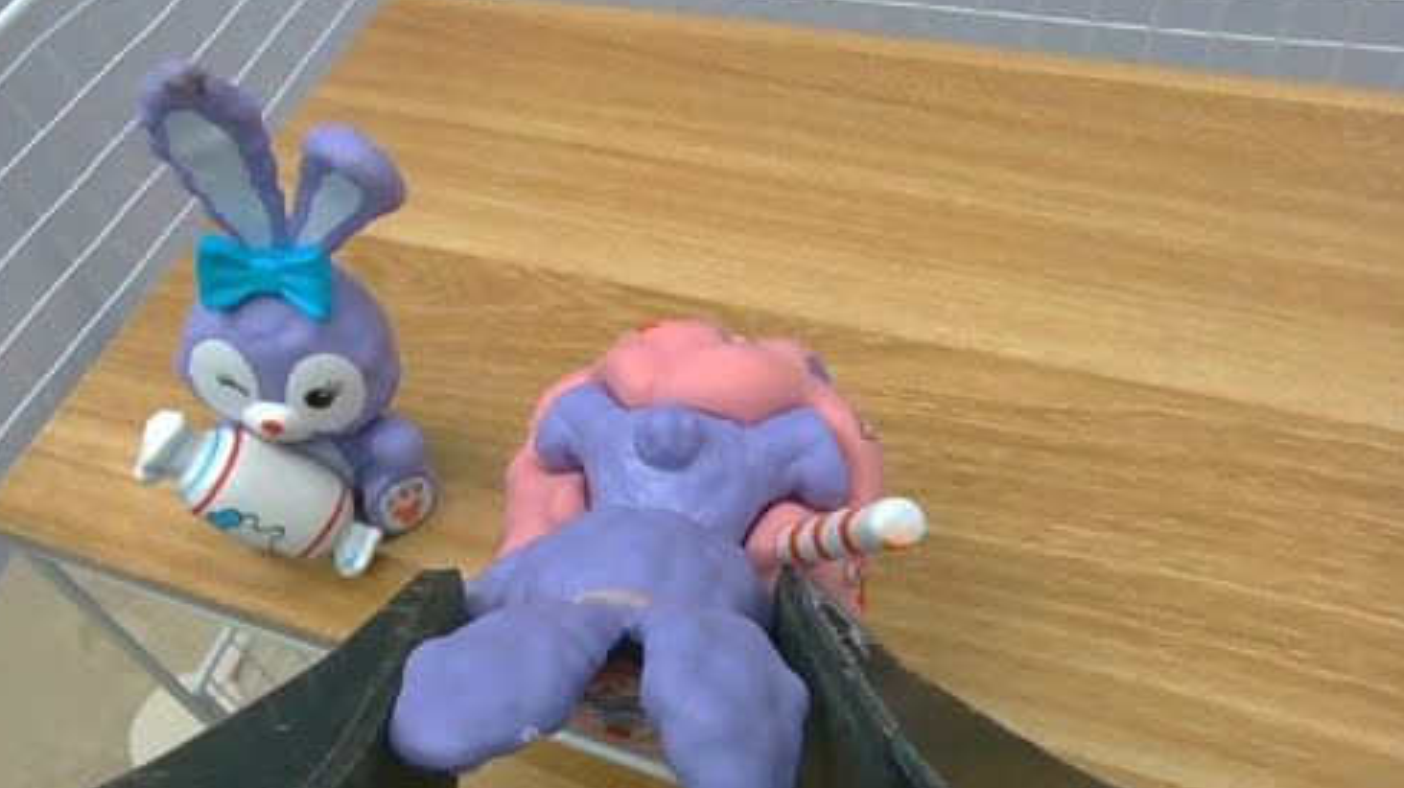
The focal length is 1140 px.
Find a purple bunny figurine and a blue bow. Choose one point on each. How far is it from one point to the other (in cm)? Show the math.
Purple bunny figurine: at (292, 355), depth: about 18.1 cm
Blue bow: at (240, 271), depth: about 17.3 cm
Difference across the image: about 1.3 cm
Depth difference = 18.1 - 17.3 = 0.8 cm
Straight-line distance = sqrt(difference across the image^2 + depth difference^2) = sqrt(1.3^2 + 0.8^2) = 1.5 cm
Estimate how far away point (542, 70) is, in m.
0.293
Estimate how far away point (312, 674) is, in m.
0.106
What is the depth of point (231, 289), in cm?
17.5
